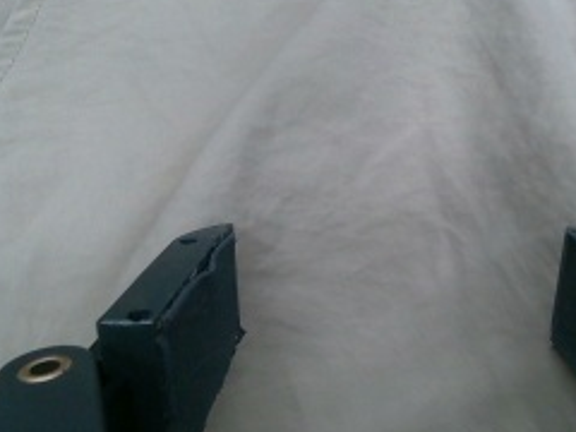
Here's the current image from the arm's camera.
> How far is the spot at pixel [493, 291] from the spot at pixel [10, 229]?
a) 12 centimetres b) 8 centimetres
a
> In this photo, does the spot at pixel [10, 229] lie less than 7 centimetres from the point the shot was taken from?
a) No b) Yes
a
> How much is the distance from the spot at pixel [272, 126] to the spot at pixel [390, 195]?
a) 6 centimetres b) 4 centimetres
b
